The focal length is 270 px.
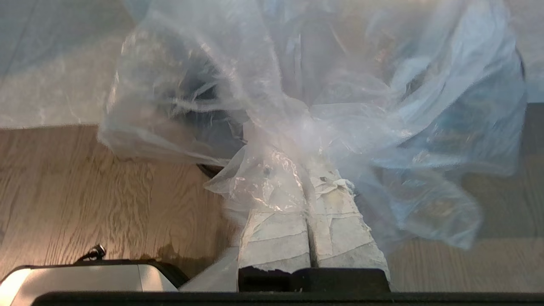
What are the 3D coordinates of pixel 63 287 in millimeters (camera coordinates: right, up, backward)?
(-332, -212, -434)

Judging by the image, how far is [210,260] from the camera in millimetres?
678

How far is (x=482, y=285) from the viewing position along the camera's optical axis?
2.070 ft

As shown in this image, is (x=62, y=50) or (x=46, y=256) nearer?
(x=46, y=256)

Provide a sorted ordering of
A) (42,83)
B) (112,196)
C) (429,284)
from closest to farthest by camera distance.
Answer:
(429,284) → (112,196) → (42,83)

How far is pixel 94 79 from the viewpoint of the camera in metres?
0.901

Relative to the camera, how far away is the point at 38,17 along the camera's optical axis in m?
1.025

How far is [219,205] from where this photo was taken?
72.5cm

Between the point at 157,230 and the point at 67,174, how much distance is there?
33.1 centimetres

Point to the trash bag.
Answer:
[298,98]

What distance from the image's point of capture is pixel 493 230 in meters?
0.676

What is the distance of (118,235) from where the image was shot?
716 mm

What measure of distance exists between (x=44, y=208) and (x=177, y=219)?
1.254 ft

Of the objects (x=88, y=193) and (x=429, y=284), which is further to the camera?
(x=88, y=193)

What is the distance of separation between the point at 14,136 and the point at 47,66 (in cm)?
26.3

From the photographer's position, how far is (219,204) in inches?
28.58

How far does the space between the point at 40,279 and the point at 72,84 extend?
0.693 meters

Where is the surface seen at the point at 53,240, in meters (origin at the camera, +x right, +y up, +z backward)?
(-0.579, -0.227, -0.721)
